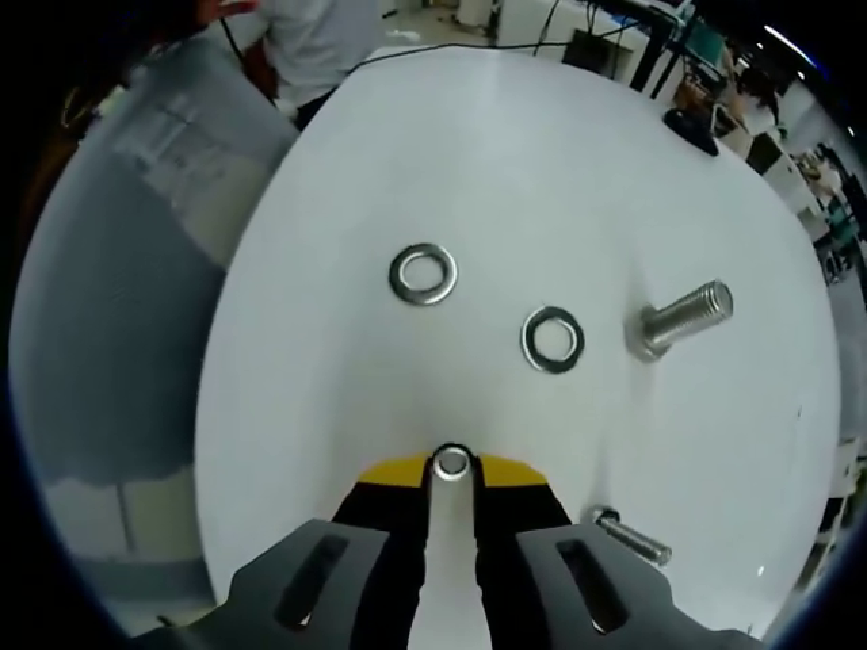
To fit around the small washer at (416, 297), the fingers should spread 0.035 meters.
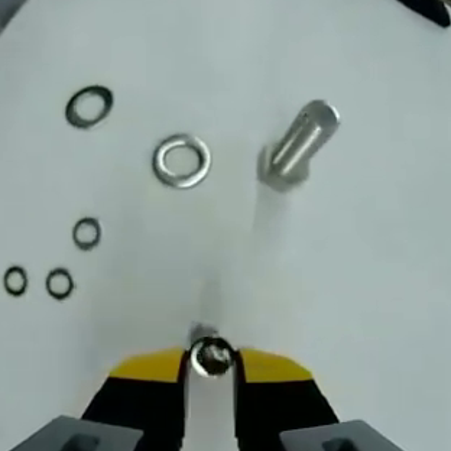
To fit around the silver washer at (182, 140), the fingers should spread 0.034 meters.
